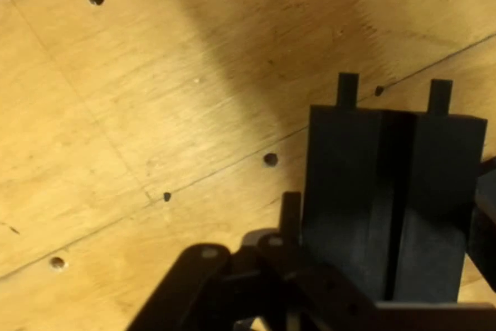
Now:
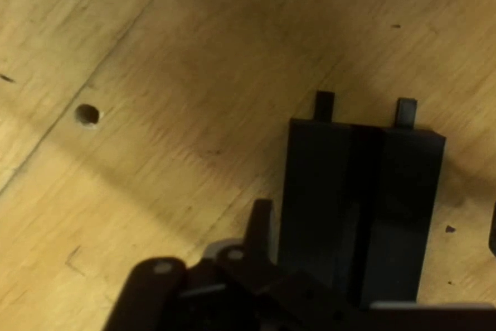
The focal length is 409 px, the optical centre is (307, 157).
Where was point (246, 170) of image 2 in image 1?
hidden
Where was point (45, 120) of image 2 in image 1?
[30, 258]
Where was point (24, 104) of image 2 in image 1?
[20, 246]
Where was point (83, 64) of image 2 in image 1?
[65, 238]
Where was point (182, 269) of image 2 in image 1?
on the gripper
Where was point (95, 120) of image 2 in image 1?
[61, 267]
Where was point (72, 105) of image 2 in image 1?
[49, 255]
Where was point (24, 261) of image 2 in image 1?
out of view
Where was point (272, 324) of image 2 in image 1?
on the gripper
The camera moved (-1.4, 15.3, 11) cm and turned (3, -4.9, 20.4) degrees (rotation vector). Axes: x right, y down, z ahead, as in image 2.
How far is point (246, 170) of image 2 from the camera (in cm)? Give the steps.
In image 1: hidden, so can't triangulate
Depth ≈ 18.1 cm
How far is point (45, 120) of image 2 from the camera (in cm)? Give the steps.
In image 1: (30, 258)
Lens distortion: small
With the camera's turn undone = (30, 258) rotated by (-3, 4.9, -20.4) degrees = (126, 357)
Disparity in y = 357 − 120 = 237 px
Pixels from centre = 357 − 157 = 200 px
Depth = (focal length × move down − pixels from centre × move ahead) ÷ disparity = (409 × 15.3 − 200 × 11) ÷ 237 = (6257.7 − 2200) ÷ 237 = 4057.7 ÷ 237 = 17.1 cm
